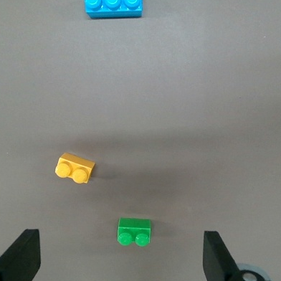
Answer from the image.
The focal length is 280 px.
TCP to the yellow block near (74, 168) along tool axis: 33.5 cm.
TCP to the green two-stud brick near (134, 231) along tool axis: 35.0 cm.
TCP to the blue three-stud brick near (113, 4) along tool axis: 30.5 cm.
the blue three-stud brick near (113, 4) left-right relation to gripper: Left.
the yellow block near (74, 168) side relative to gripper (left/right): Left.
